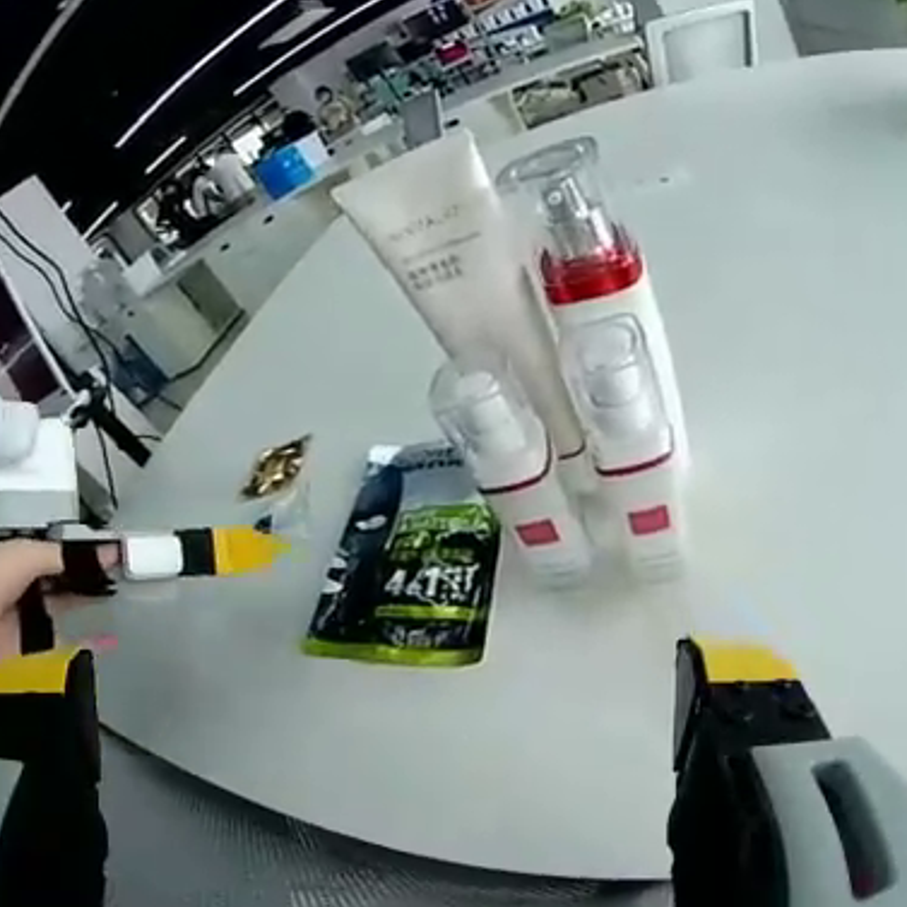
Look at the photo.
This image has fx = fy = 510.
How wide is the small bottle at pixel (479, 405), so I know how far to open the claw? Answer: About 2.9 centimetres.
